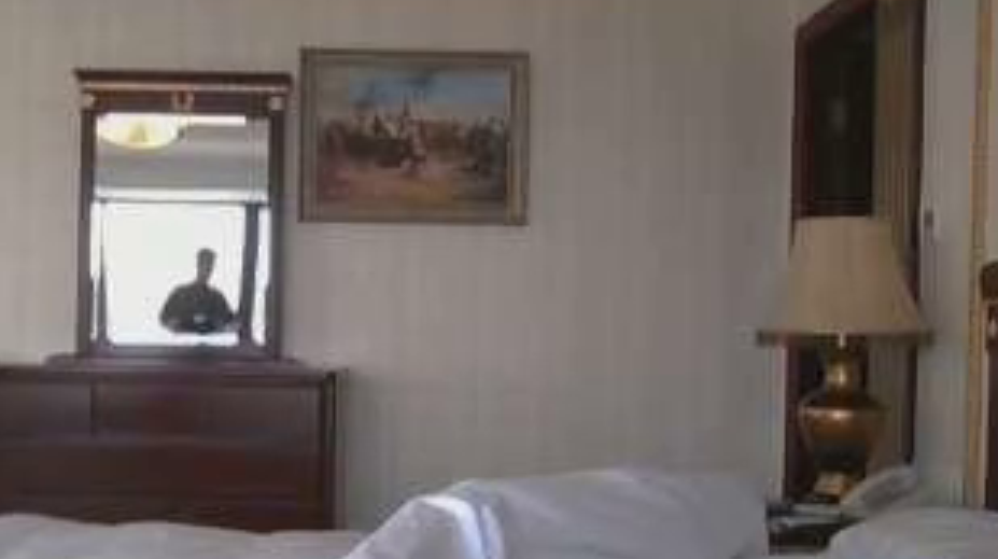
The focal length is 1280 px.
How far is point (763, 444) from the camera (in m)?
4.511
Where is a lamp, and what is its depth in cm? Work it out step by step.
Position in the image: (844, 292)
Edge pixels: (807, 447), (876, 221)
Apparent size = sqrt((876 - 807)**2 + (447 - 221)**2) = 236 px
Actual size ~ 58.7 cm
Distance = focal length * actual size / apparent size = 1280 * 58.7 / 236 = 318.4 cm
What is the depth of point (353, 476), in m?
4.475
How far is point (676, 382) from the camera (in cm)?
450.4
